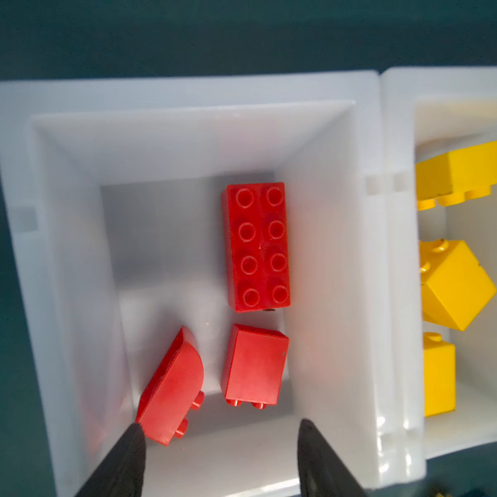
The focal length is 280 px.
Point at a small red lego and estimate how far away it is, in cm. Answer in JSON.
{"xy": [253, 366], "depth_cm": 16.1}
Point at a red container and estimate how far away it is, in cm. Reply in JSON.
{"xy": [179, 90], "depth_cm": 8.7}
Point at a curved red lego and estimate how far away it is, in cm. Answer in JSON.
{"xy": [171, 392], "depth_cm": 14.2}
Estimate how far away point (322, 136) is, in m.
0.115
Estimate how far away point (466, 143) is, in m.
0.147
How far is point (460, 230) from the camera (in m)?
0.179
